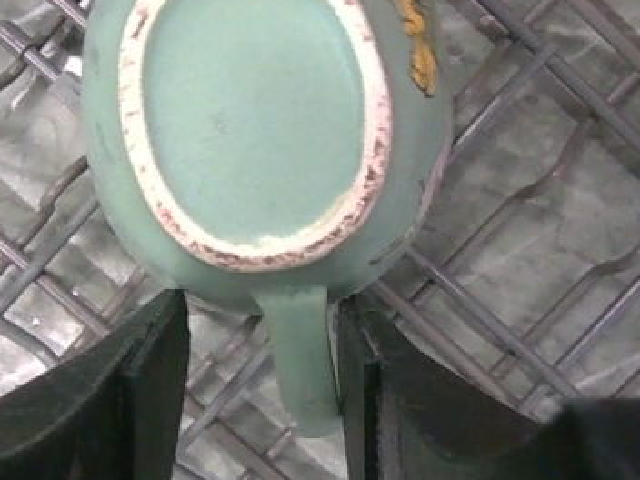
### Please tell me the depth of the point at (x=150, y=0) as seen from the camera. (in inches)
4.8 in

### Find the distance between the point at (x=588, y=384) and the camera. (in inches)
7.8 in

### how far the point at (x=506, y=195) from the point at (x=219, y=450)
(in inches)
4.1 in

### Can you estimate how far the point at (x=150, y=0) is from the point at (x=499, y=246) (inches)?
4.4 in

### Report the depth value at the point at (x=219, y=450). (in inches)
7.9 in

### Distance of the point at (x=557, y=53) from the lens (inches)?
7.1 in

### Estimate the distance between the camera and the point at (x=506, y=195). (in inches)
7.4 in

